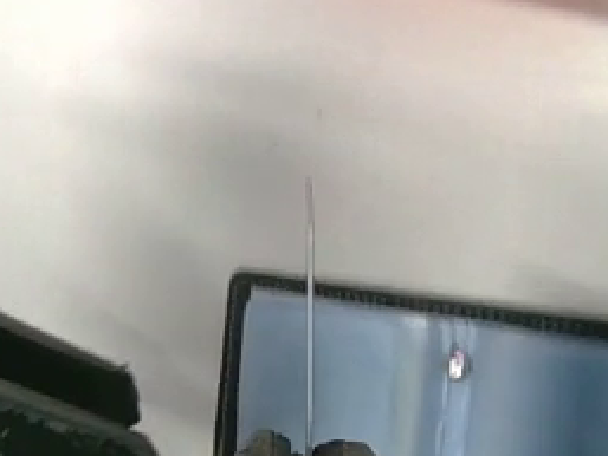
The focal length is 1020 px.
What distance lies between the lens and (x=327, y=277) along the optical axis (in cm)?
27.9

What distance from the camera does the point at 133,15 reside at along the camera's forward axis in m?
0.34

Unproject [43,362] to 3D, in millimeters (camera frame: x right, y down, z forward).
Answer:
(-64, 34, 253)

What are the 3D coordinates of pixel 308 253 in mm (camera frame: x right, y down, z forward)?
(2, 8, 283)

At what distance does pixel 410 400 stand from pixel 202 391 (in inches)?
3.17

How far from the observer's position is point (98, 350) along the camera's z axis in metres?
0.34

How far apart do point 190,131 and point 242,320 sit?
0.06 metres

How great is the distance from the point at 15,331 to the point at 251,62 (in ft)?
0.34

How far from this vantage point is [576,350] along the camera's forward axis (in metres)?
0.22

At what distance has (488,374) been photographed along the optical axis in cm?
23.8

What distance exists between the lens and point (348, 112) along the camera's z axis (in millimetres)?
278

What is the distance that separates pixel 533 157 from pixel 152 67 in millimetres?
141

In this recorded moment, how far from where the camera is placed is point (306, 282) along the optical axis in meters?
0.28

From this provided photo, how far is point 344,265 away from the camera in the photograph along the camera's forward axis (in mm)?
275

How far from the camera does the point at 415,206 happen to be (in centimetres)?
26.1

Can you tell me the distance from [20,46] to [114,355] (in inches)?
4.89

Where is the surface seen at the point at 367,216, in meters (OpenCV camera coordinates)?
(0.017, -0.003, 0.271)
